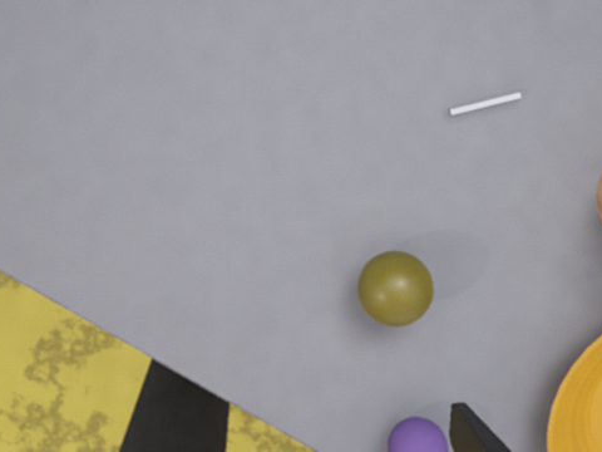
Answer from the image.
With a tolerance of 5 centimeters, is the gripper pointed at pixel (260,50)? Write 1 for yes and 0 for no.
0
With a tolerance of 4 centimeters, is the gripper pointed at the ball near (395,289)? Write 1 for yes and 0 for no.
0
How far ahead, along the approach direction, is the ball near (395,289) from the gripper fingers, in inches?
Counting only the direction the gripper points, the ball near (395,289) is ahead of the jaw tips by 7.8 inches.
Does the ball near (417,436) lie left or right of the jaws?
Relative to the gripper, the ball near (417,436) is on the right.
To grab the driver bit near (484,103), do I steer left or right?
For alignment with the driver bit near (484,103), the direction of travel is right.
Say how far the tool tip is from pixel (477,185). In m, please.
The separation between the fingertips and pixel (477,185) measures 0.271 meters.
